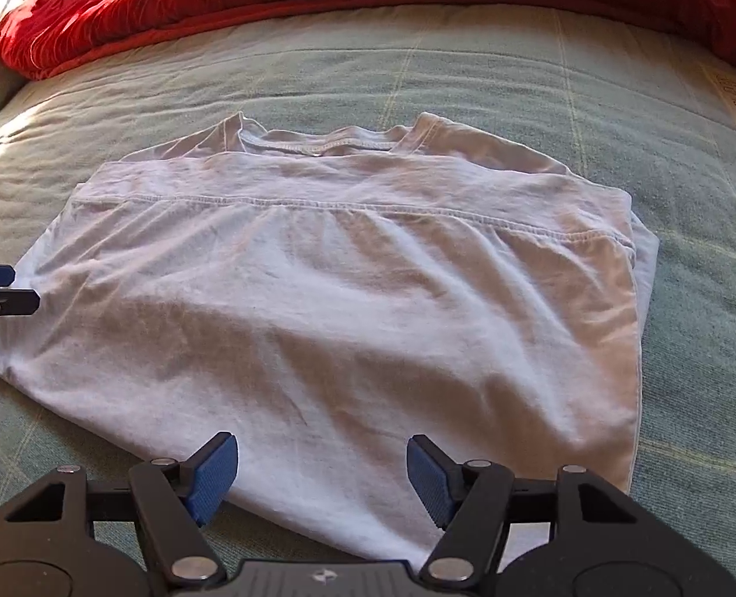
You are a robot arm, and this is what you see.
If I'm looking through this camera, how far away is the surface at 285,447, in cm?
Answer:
Maybe 20.2 centimetres.
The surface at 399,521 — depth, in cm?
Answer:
Somewhere near 17.5 centimetres.
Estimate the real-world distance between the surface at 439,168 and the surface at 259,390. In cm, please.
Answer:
About 18.0 centimetres, straight-line.
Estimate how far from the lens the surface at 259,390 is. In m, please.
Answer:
It's about 0.219 metres away.
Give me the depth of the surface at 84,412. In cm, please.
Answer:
22.7 centimetres, roughly.
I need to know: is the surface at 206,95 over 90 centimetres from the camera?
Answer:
No
